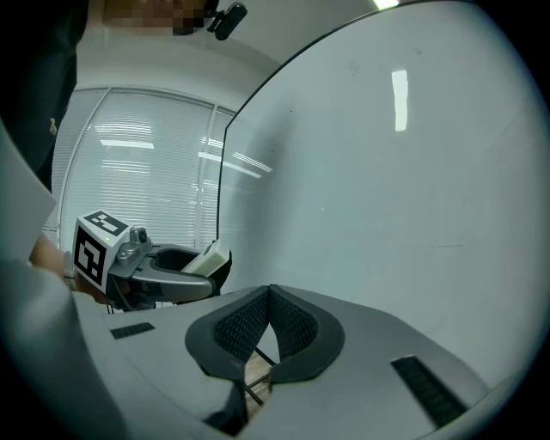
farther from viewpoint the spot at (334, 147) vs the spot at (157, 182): the spot at (157, 182)
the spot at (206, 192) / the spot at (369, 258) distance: 91.6 cm
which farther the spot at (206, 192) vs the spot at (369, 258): the spot at (206, 192)
